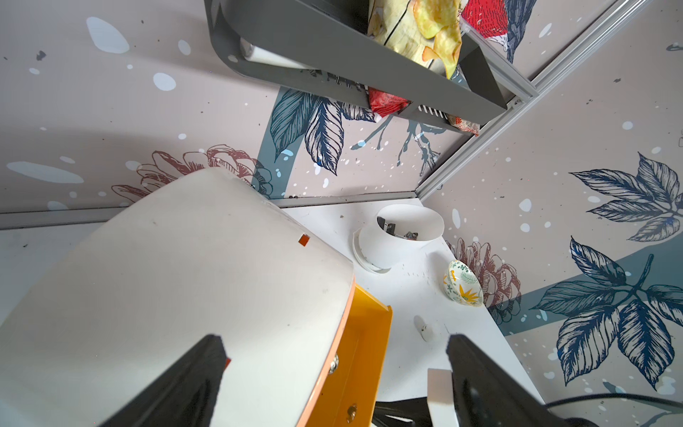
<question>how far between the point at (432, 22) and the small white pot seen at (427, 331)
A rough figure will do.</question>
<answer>56 cm</answer>
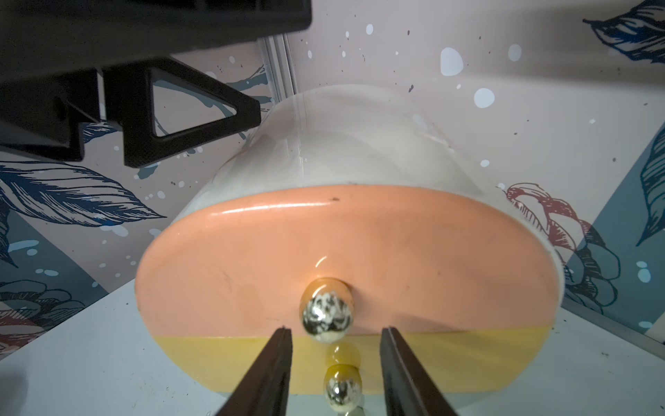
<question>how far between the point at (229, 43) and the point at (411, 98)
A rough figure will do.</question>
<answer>36 cm</answer>
